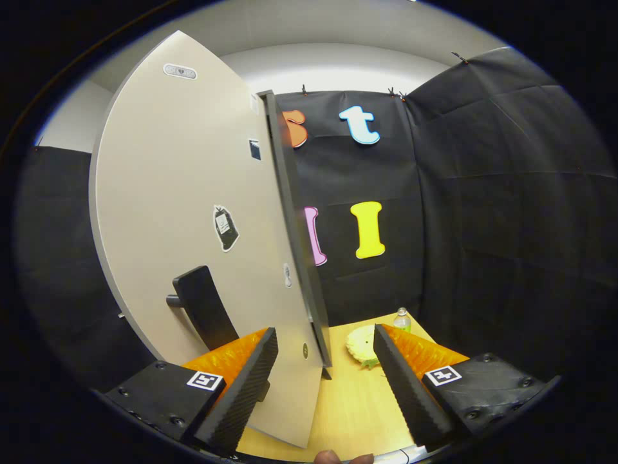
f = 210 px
I need the depth offset of pixel 396,308 relative to pixel 196,362, please. I need it in inches. Answer in JSON.
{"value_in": 38.8}

I need the depth offset of pixel 410,254 relative to pixel 399,376, please. I need it in inches. Answer in JSON.
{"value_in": 37.4}

How far away from the viewer does pixel 315,221 sit? I need it in inches. Answer in JSON.
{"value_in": 39.3}

camera to pixel 335,242 distance pls
I need it in inches. Answer in JSON.
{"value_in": 39.8}

I need to know if pixel 441,183 is closer than 20 inches to the camera. Answer in JSON.
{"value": false}

What's the as-the-crow-flies distance from pixel 399,376 to pixel 315,221? I need it in inches. Answer in JSON.
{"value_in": 36.8}

Distance between pixel 441,183 and pixel 196,362 please
I need it in inches. Answer in JSON.
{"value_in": 42.5}

